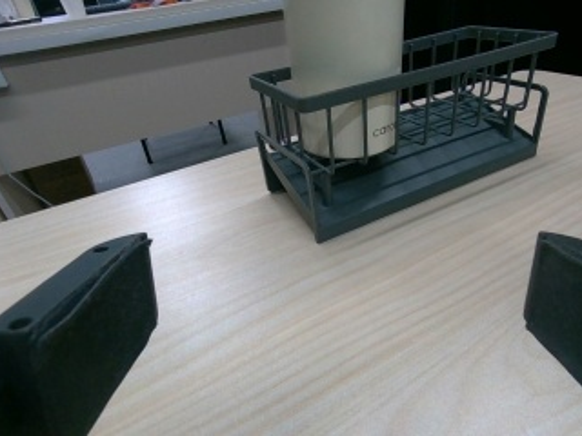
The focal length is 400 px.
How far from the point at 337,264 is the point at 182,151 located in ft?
6.88

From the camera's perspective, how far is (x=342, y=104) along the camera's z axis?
245 mm

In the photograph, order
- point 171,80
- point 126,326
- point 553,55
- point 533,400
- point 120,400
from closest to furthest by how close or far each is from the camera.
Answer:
point 126,326, point 533,400, point 120,400, point 553,55, point 171,80

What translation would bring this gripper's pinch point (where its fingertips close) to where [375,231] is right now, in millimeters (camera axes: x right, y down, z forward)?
(48, 3, 177)

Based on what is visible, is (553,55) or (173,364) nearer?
(173,364)

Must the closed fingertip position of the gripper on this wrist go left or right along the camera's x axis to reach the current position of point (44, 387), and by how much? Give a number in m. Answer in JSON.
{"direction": "left", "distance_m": 0.051}

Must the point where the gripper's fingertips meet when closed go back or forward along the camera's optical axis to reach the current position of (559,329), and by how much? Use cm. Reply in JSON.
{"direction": "back", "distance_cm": 3.5}

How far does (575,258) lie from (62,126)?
156.5 cm

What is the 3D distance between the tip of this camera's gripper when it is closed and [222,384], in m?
0.12

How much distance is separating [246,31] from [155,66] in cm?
35.0

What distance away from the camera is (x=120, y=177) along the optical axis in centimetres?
204.3

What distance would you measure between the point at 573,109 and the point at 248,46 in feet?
4.12

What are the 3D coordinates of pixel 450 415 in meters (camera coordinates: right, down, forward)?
(0.069, 0.086, 0.168)

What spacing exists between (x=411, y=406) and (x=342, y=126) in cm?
17.8

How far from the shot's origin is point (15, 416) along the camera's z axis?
0.193 ft

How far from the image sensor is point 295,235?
29.9 centimetres

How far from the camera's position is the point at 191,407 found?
0.19m

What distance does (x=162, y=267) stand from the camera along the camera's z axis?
11.27 inches

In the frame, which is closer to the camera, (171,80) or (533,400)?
(533,400)

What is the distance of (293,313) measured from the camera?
23.2cm

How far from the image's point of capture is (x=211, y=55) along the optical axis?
143.9cm

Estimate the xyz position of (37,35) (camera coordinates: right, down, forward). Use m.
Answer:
(-0.755, -0.546, 1.205)

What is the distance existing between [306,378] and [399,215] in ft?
0.52

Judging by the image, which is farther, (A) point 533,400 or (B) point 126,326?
(A) point 533,400

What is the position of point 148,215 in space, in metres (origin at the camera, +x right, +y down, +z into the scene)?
(-0.126, -0.002, 0.356)

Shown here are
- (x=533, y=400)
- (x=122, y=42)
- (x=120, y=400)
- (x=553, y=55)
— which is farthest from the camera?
(x=122, y=42)

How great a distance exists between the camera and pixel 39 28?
1.23 meters
